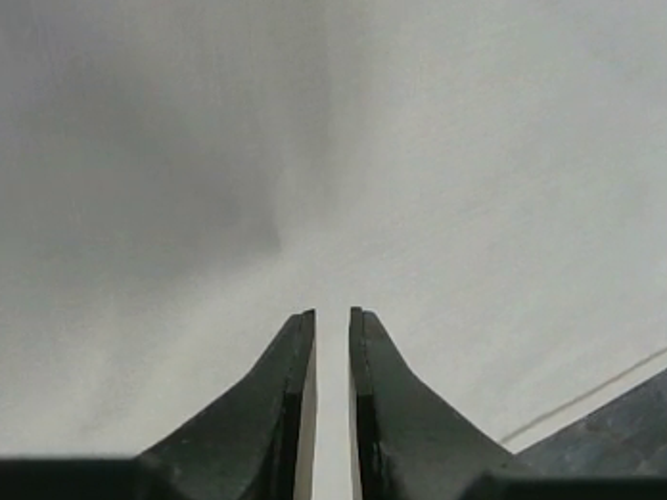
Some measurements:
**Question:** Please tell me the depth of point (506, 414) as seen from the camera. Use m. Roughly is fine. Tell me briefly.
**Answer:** Point (506, 414) has a depth from the camera of 0.26 m.

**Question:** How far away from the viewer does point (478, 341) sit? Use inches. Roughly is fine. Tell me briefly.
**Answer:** Point (478, 341) appears at a camera distance of 9 in.

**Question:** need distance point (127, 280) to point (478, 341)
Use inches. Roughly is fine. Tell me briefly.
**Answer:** Going straight from point (127, 280) to point (478, 341) covers 5 in.

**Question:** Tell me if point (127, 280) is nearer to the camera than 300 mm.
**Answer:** yep

